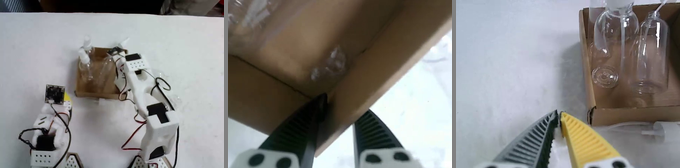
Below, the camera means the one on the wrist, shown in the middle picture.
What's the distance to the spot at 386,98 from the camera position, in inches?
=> around 5.7 in
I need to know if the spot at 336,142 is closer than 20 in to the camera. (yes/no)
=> yes
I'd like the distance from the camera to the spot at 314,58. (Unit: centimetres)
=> around 13.1 cm
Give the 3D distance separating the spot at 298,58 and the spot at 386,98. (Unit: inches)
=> around 3.1 in
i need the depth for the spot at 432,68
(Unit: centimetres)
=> around 12.7 cm
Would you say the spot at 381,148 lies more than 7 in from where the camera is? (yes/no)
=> no
